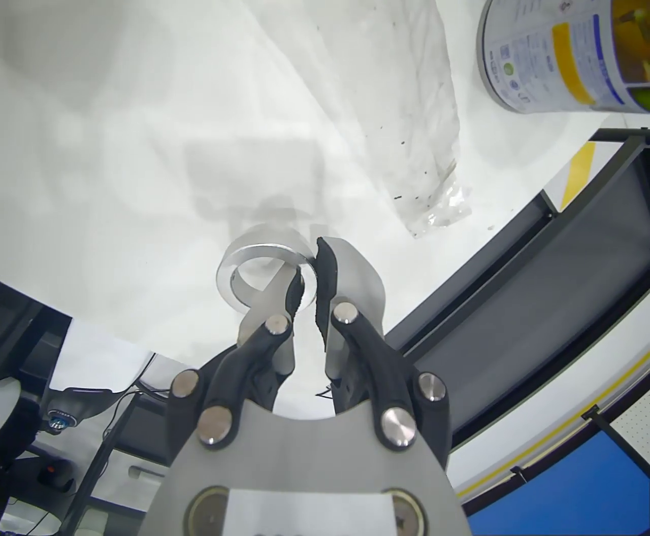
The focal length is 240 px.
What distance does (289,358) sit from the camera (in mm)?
87

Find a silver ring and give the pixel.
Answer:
(253, 251)

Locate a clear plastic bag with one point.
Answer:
[421, 126]

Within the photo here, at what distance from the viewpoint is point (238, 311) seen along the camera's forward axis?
125mm

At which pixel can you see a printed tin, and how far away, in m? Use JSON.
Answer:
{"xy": [553, 56], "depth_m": 0.072}

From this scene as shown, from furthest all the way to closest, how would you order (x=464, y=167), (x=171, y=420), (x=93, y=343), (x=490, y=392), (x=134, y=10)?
1. (x=490, y=392)
2. (x=93, y=343)
3. (x=464, y=167)
4. (x=134, y=10)
5. (x=171, y=420)

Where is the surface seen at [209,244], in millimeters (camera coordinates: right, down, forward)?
(-61, -7, 137)

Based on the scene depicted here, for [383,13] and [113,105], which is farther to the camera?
[113,105]

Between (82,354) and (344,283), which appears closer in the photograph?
(344,283)

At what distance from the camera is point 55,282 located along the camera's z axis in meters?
0.138

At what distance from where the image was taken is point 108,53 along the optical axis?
0.092m

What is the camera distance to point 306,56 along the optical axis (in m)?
0.101

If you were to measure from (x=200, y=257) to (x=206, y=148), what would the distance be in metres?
0.059

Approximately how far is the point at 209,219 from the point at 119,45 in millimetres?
82

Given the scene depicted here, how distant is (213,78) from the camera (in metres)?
0.102

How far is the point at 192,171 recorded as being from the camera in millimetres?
118

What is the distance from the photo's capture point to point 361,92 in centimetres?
7.9

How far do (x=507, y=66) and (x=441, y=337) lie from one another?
47.2 cm

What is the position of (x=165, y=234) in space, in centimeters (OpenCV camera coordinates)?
(-8.3, -1.2, 13.1)
